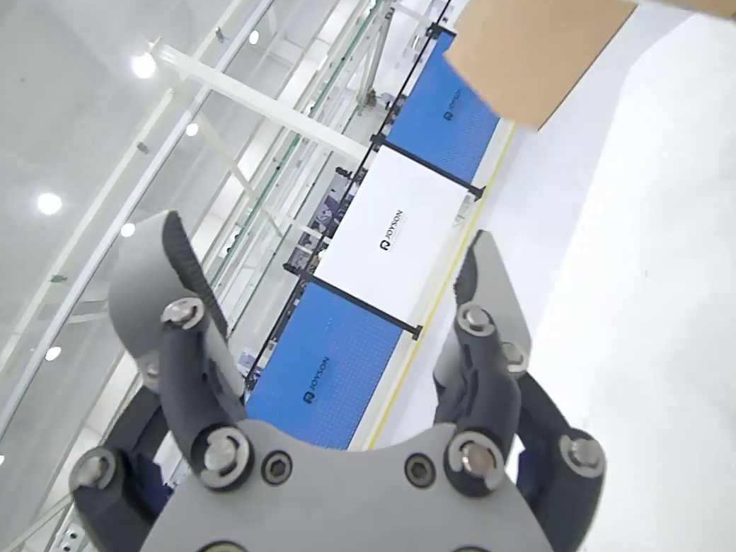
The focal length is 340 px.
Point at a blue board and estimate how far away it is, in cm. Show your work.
Location: (317, 384)
Opposite edges: (276, 347), (371, 394)
Apparent size = √((371 − 276)² + (394 − 347)²) = 106 px
Actual size ≈ 86.0 cm
Depth = focal length × actual size / apparent size = 340 × 86.0 / 106 = 275.8 cm
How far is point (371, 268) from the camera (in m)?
2.91
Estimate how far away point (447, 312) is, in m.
2.47
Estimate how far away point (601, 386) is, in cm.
34.4
